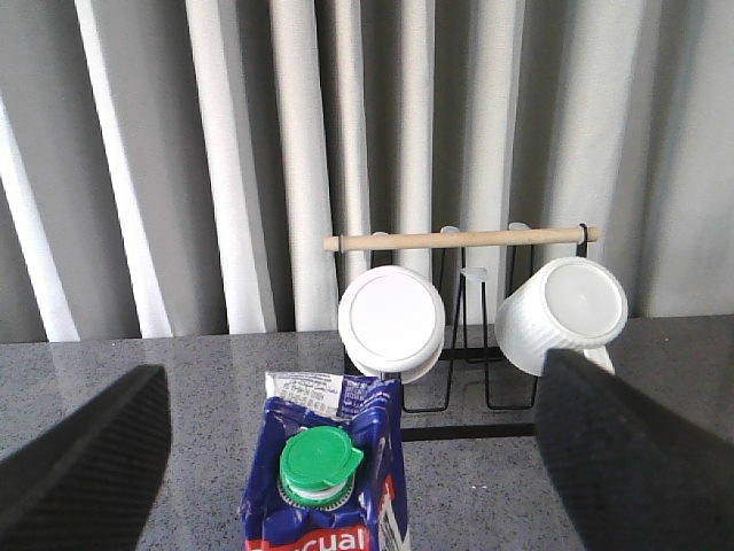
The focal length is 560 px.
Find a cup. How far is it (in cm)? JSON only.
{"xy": [571, 304], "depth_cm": 44.0}
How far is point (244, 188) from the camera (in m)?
0.61
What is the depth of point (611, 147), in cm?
60.5
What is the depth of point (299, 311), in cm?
68.4
